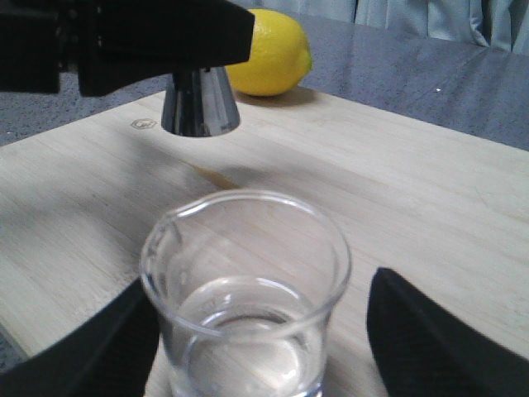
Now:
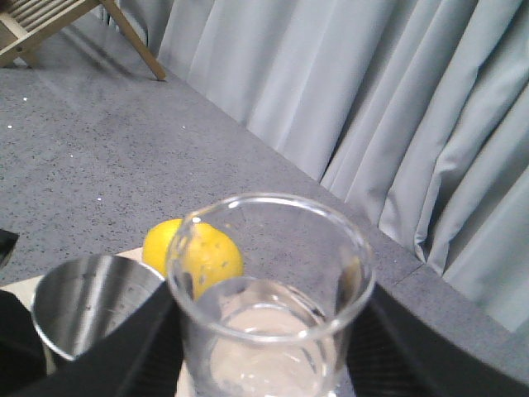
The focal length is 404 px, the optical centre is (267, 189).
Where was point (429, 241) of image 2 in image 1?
[487, 19]
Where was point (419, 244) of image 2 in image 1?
[477, 28]
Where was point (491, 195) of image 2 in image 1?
out of view
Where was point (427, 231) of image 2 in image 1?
[482, 9]
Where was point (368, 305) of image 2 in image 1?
on the gripper
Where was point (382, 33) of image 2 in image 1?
out of view
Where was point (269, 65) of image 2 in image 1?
out of view
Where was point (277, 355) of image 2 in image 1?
moved
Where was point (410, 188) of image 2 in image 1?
out of view
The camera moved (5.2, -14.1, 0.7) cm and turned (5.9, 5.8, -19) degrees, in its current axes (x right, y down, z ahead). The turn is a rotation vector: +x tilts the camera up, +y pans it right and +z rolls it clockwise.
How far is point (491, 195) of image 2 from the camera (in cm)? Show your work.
Same point in image 1: out of view, so can't triangulate
Depth by eye ≈ 51.0 cm
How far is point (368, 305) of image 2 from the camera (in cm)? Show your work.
Same point in image 1: it moves with the camera, so can't triangulate
Depth by eye ≈ 9.2 cm
